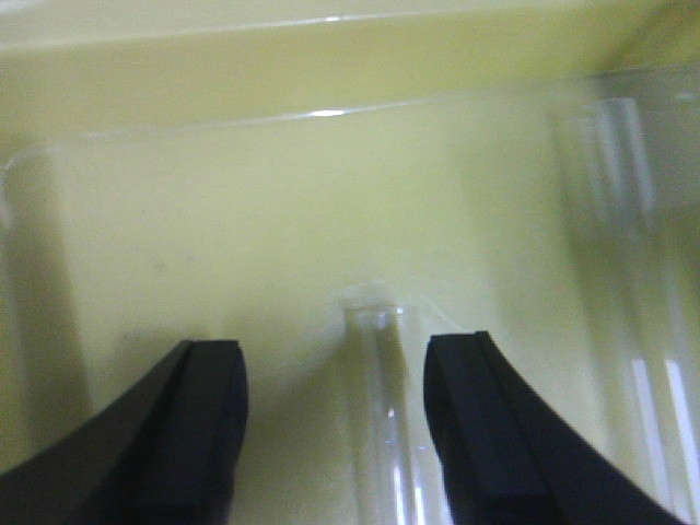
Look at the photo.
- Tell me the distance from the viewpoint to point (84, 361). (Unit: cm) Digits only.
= 13.9
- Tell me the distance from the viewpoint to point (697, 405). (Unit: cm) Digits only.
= 17.7
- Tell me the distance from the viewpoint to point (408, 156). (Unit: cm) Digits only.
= 17.0
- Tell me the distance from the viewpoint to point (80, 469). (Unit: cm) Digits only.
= 6.9
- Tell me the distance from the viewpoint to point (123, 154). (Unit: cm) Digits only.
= 15.1
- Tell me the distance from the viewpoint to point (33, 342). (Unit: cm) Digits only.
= 13.6
